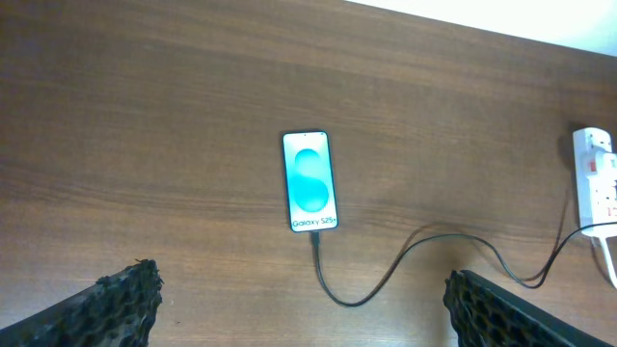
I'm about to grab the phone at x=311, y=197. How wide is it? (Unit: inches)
2.9 in
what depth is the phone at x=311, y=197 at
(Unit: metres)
0.496 m
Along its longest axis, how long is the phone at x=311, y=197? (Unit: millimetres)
158 mm
